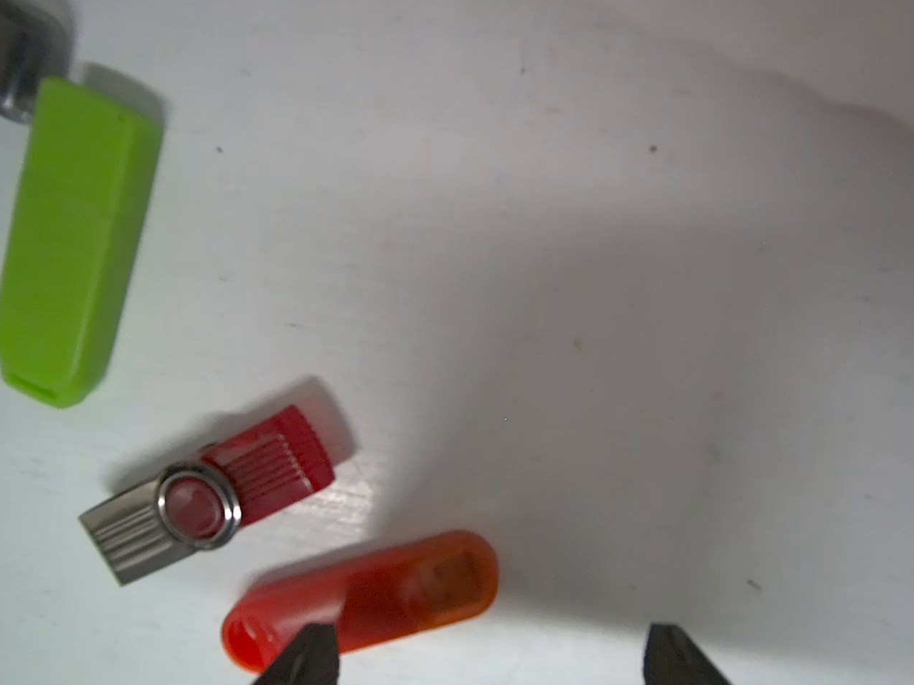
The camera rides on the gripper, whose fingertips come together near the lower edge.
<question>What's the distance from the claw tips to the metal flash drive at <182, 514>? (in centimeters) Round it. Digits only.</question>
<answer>7</answer>
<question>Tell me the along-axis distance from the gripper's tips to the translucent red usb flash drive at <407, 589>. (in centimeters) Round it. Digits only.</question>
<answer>1</answer>
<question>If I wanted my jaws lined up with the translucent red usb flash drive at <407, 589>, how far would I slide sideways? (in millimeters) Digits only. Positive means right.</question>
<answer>-15</answer>
